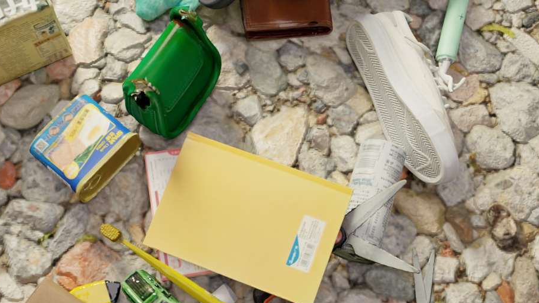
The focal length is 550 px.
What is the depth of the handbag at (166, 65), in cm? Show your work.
Edge pixels: (201, 19), (135, 119)
Physical size across the line of sight ≈ 14.1 cm
Apparent size = √((201 - 135)² + (119 - 19)²) = 120 px
Depth = focal length × physical size / apparent size = 550 × 14.1 / 120 = 64.6 cm
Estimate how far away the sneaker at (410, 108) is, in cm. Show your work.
Edge pixels: (373, 14), (445, 183)
Physical size across the line of sight ≈ 23.1 cm
Apparent size = √((445 - 373)² + (183 - 14)²) = 184 px
Depth = focal length × physical size / apparent size = 550 × 23.1 / 184 = 69.0 cm
